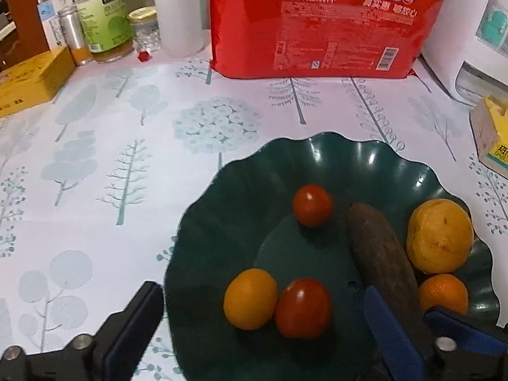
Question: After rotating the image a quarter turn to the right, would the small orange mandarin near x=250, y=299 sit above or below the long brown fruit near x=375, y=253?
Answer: Above

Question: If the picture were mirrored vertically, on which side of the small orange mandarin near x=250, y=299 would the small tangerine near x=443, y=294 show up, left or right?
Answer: Right

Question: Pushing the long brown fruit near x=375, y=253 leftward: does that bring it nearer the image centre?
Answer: Yes

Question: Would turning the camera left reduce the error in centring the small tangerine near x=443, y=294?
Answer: No

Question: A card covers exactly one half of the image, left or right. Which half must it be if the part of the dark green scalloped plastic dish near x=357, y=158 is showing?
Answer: Left

